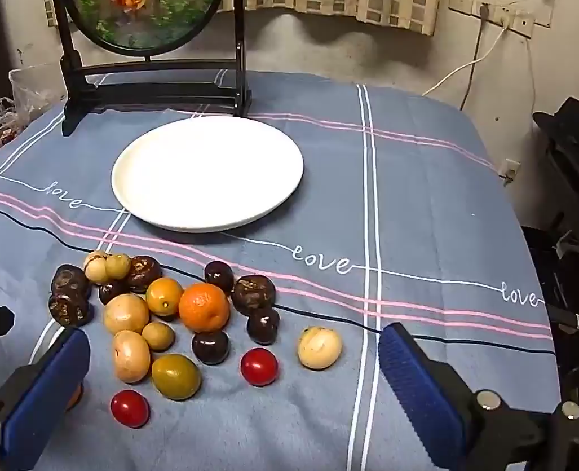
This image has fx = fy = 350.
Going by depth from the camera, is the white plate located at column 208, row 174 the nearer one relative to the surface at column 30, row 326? no
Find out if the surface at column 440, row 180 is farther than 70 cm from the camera no
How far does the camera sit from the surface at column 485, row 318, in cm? about 32.6 cm
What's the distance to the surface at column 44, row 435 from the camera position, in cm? about 6.2 cm
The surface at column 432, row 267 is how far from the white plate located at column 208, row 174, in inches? about 12.6 in
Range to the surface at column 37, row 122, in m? about 0.567 m
